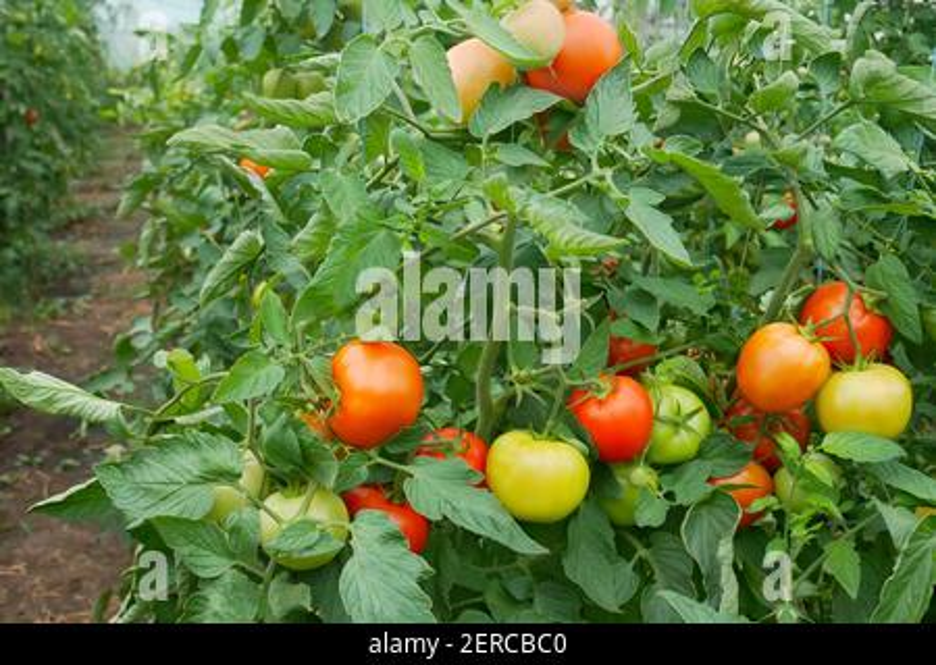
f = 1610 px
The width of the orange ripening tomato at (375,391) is 6.3 cm.
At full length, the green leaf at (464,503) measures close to 11.4 cm.
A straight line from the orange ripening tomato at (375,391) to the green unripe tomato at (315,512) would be 9.7 cm long.
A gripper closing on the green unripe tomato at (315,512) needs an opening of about 6.3 cm.
